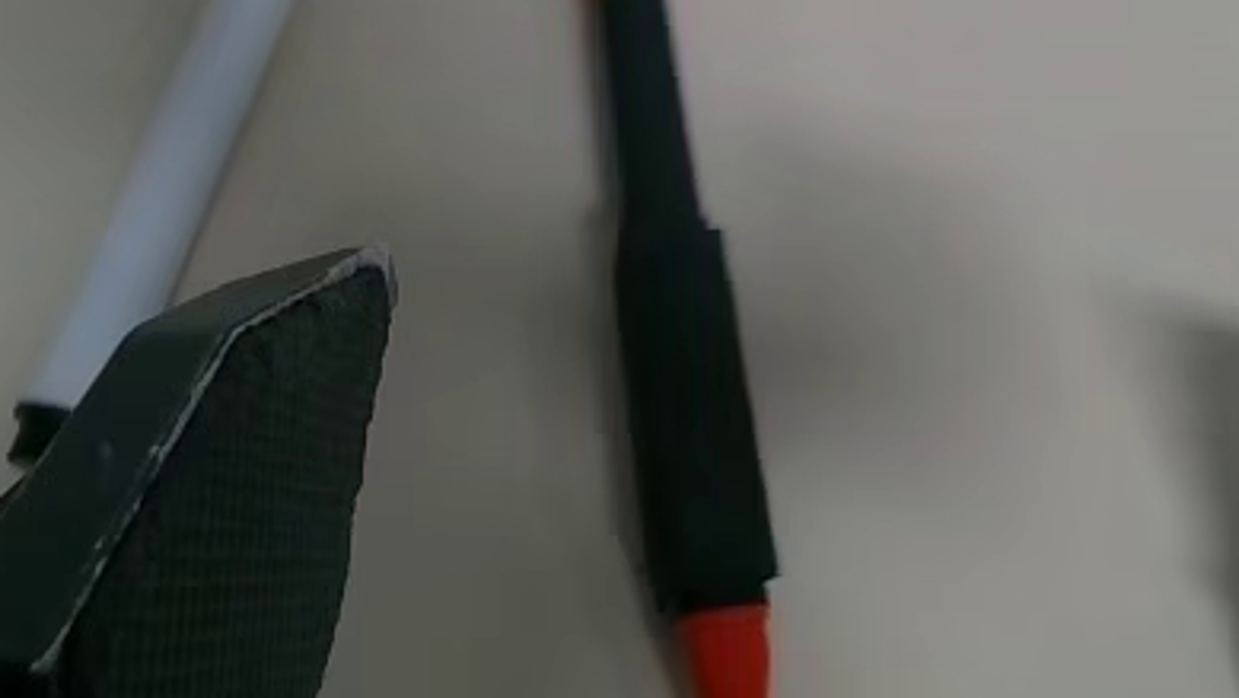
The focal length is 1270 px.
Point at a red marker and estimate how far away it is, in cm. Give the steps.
Pixel: (708, 543)
Opposite edges: (621, 364), (738, 347)
Apparent size = √((738 - 621)² + (364 - 347)²) = 118 px
Actual size ≈ 1.3 cm
Depth = focal length × actual size / apparent size = 1270 × 1.3 / 118 = 14.0 cm
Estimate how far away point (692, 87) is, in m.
0.172
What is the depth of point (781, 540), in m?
0.144
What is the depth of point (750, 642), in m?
0.128
